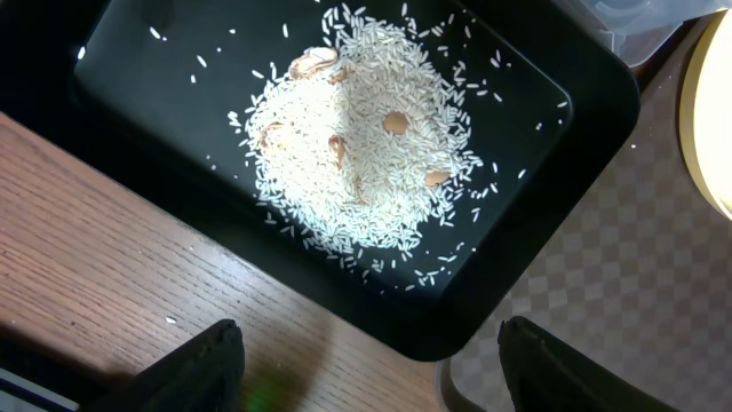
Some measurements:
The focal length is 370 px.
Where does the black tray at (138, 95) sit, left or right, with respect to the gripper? left
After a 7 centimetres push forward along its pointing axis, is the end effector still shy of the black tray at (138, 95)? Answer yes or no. yes
